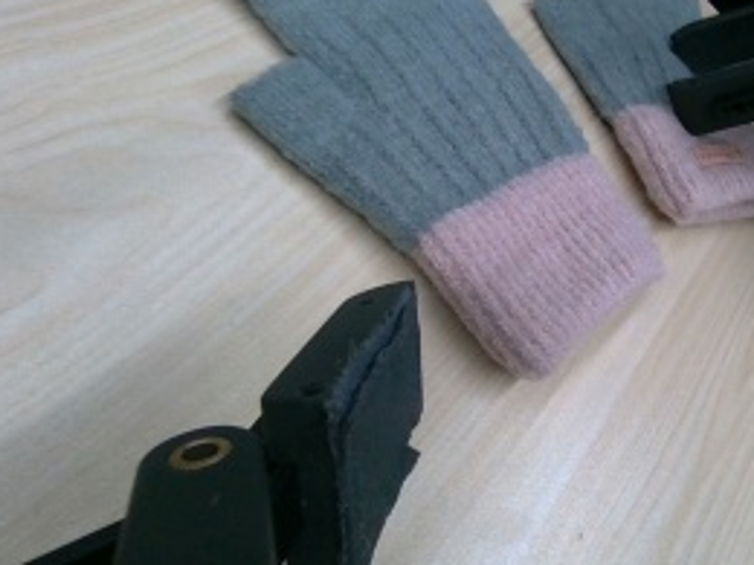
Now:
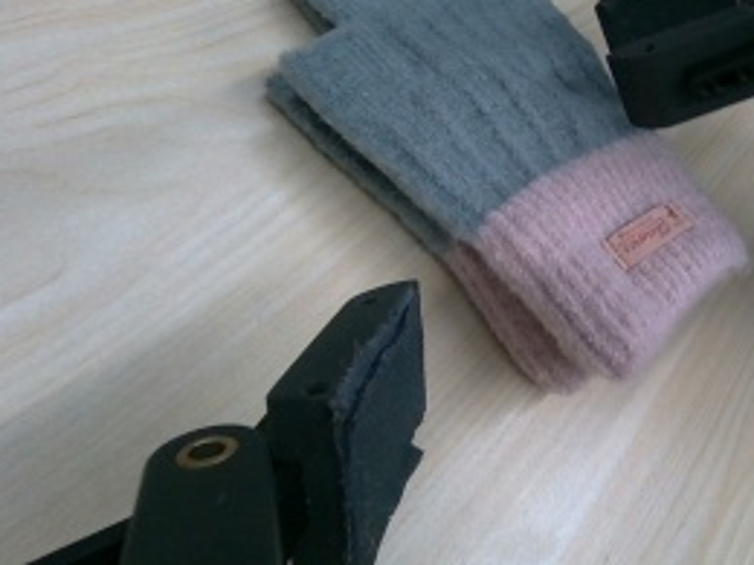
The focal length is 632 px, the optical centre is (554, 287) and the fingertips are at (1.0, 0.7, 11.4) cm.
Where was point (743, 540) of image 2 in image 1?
[718, 514]
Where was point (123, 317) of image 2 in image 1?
[101, 327]
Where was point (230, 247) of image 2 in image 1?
[202, 257]
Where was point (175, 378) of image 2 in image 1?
[152, 382]
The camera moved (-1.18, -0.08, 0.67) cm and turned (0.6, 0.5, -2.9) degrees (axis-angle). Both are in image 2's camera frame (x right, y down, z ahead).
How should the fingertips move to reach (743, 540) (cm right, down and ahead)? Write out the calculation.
Same point in image 1: (718, 514)
Lens distortion: small
Without the rotation = (718, 514) rotated by (-0.6, -0.5, 2.9) degrees = (701, 529)
Disparity in x = 701 - 743 = -42 px
Pixels from centre = 701 - 554 = 147 px
Depth = (focal length * move right - pixels from centre * move ahead) / disparity = (632 * (-1.18) - 147 * 0.67) / (-42) = (-745.76 - 98.49) / (-42) = -844.25 / (-42) = 20.1 cm
Right of the camera = (x - centre x) * depth / focal length = (743 - 554) * 20.1 / 632 = 6.0 cm
Down from the camera = (y - centre y) * depth / focal length = (540 - 287) * 20.1 / 632 = 8.0 cm
Offset = (right, down, depth) - fingertips = (6.0, 8.0, 20.1) - (1.0, 0.7, 11.4) = (5.0, 7.3, 8.7) cm
Between the fingers? no
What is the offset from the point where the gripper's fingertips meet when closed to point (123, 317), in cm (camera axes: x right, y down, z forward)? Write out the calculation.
Same point in image 1: (101, 327)
Lens distortion: small
Without the rotation = (101, 327) rotated by (-0.6, -0.5, 2.9) degrees = (91, 311)
Disparity in x = 91 - 123 = -32 px
Pixels from centre = 91 - 554 = -463 px
Depth = (focal length * move right - pixels from centre * move ahead) / disparity = (632 * (-1.18) - (-463) * 0.67) / (-32) = (-745.76 - (-310.21)) / (-32) = -435.55 / (-32) = 13.6 cm
Right of the camera = (x - centre x) * depth / focal length = (123 - 554) * 13.6 / 632 = -9.3 cm
Down from the camera = (y - centre y) * depth / focal length = (317 - 287) * 13.6 / 632 = 0.6 cm
Offset = (right, down, depth) - fingertips = (-9.3, 0.6, 13.6) - (1.0, 0.7, 11.4) = (-10.3, -0.1, 2.2) cm
Between the fingers? no
